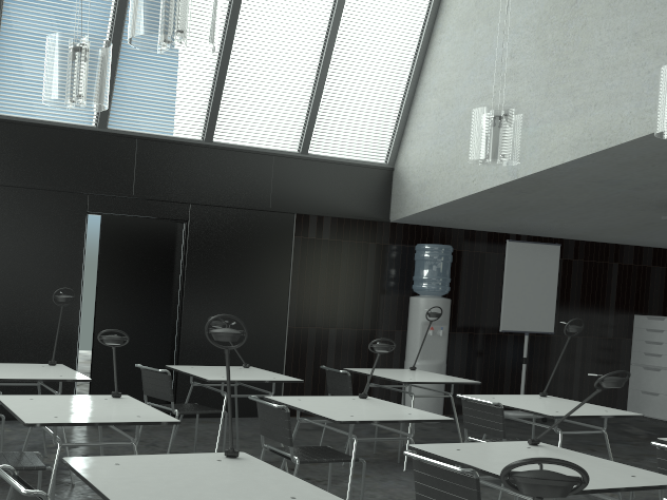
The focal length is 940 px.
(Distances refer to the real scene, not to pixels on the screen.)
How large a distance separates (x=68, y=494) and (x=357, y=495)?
178cm

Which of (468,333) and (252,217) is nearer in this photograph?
(252,217)

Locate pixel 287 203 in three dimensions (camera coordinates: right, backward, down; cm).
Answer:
(-44, -900, -45)

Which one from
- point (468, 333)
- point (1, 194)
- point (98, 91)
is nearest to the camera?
point (98, 91)

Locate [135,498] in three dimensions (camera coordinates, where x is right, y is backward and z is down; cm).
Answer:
(-59, -272, 74)

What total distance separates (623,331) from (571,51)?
4672 millimetres

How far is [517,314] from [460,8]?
3.17 metres

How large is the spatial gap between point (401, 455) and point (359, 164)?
3.21 metres

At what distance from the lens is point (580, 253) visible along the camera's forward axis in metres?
10.8

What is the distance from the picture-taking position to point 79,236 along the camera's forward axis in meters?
8.06

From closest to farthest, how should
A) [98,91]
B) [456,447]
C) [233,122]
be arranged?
[456,447], [98,91], [233,122]

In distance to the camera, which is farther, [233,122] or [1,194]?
[233,122]

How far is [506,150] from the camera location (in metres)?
6.53

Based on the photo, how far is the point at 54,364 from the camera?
6.29 m

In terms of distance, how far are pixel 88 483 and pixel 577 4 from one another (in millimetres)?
5946

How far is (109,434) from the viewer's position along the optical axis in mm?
7447

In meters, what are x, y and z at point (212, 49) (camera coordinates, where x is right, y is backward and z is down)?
(-0.50, -3.92, -0.84)

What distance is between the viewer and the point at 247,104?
8.67 meters

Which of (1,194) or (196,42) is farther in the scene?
(1,194)

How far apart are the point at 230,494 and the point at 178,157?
5.95 m

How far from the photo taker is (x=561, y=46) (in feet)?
24.9

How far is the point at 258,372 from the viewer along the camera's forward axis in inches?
263

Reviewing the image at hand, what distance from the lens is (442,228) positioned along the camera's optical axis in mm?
9870
